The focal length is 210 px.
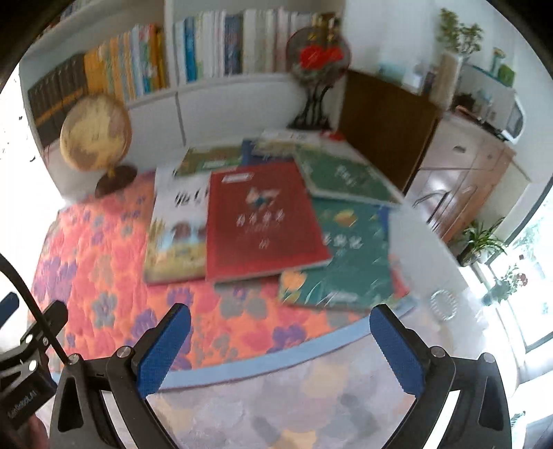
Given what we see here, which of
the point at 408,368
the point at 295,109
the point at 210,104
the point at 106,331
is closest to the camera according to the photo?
the point at 408,368

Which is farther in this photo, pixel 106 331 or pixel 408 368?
pixel 106 331

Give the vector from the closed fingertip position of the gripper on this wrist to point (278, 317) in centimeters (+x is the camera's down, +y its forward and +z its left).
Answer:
(5.5, 12.7, 0.2)

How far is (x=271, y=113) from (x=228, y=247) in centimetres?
48.9

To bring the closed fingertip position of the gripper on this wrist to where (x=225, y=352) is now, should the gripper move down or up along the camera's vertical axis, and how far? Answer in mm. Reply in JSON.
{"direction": "down", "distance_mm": 92}

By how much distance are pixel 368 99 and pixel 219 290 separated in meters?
0.616

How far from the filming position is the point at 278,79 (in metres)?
0.479

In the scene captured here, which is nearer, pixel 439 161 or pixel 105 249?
pixel 105 249

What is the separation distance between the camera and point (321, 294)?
265 millimetres

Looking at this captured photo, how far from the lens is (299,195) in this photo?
1.148 feet

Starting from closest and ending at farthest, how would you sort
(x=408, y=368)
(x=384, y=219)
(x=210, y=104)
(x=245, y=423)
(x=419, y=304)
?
(x=408, y=368) < (x=245, y=423) < (x=419, y=304) < (x=384, y=219) < (x=210, y=104)

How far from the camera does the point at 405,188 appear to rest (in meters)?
0.476

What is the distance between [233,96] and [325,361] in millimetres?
640

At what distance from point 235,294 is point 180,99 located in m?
0.526

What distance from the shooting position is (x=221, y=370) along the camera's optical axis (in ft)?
0.688

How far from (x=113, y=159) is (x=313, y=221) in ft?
1.509

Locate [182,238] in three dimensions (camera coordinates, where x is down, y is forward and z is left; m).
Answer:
(-0.010, 0.305, 0.150)

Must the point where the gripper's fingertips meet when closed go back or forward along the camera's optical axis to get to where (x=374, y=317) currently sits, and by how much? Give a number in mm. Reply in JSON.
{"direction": "back", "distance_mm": 30}

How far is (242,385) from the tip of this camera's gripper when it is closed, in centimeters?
15.0

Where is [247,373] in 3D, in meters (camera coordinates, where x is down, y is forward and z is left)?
(0.148, 0.210, 0.037)

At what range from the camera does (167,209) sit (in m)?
0.339

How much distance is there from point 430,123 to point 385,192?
203mm

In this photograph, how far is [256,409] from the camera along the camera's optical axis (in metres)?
0.185

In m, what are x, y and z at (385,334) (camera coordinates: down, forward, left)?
(0.043, 0.086, -0.050)

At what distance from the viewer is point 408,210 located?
0.408 m

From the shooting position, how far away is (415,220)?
389 millimetres

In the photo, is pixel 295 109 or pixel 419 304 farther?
pixel 295 109
